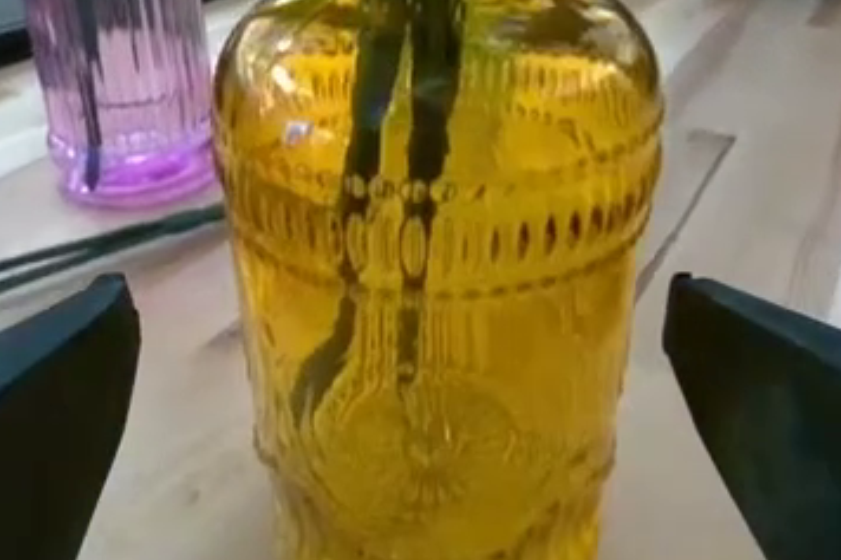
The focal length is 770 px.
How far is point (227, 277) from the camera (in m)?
0.23
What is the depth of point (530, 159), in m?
0.09
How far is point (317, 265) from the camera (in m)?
0.10
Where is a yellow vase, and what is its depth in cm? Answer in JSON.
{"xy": [440, 168], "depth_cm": 9.1}
